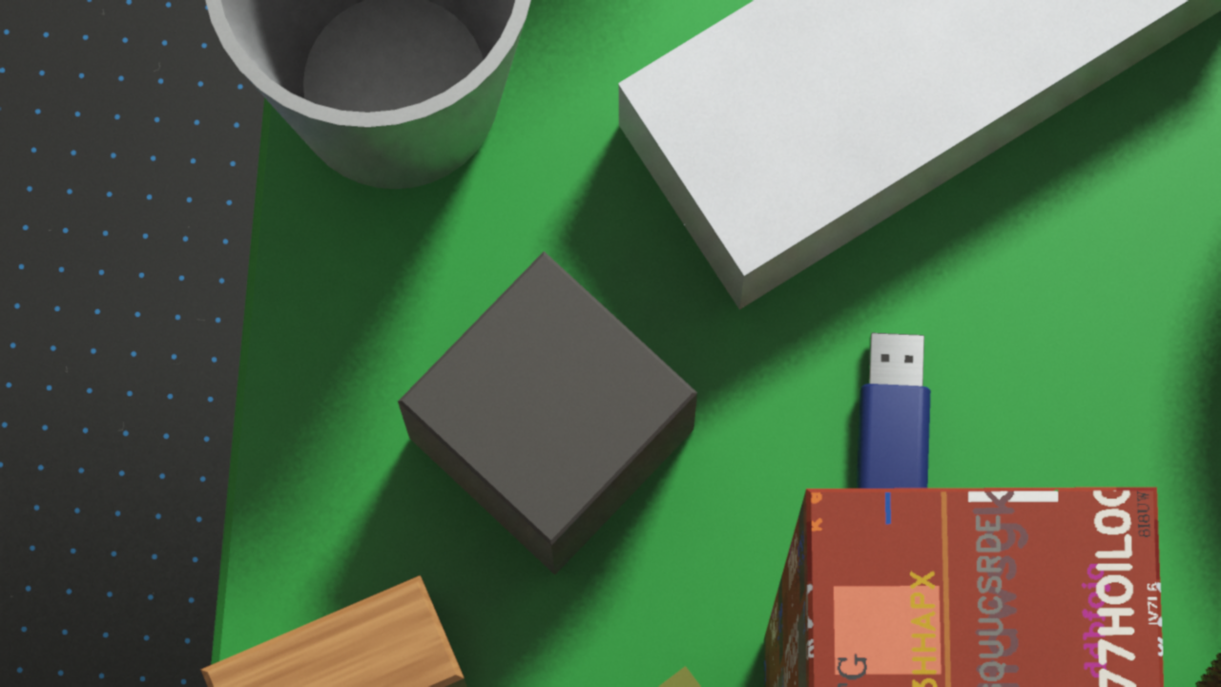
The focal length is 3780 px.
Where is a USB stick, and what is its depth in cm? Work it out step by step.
Pixel: (894, 415)
Endpoints: (860, 410), (929, 412)
Size in pixels = √((929 − 860)² + (412 − 410)²) = 69 px
True size ≈ 1.5 cm
Depth = focal length × true size ÷ size in pixels = 3780 × 1.5 ÷ 69 = 82.2 cm
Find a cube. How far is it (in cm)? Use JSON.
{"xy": [548, 412], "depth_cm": 80.0}
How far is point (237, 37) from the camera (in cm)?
77.3
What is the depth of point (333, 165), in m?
0.844
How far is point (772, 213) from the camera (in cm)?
81.9
